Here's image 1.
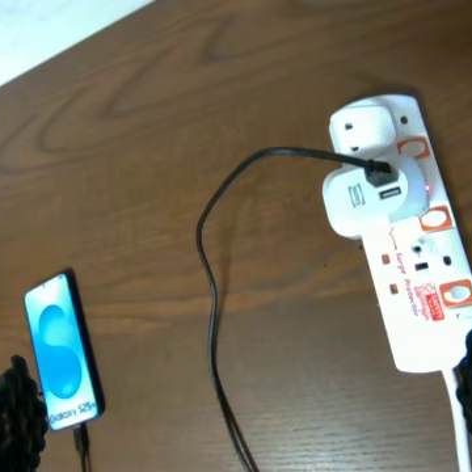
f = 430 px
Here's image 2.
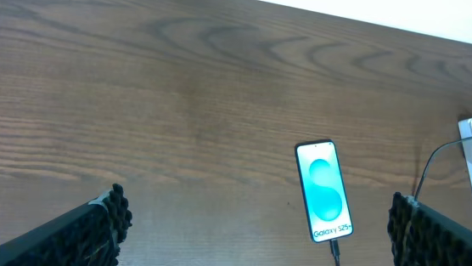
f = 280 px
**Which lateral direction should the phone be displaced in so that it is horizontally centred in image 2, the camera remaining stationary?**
Left.

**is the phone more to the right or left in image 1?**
Left.

